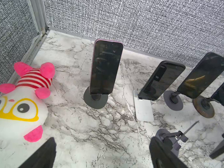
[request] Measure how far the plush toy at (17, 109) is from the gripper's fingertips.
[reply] roughly 23.1 centimetres
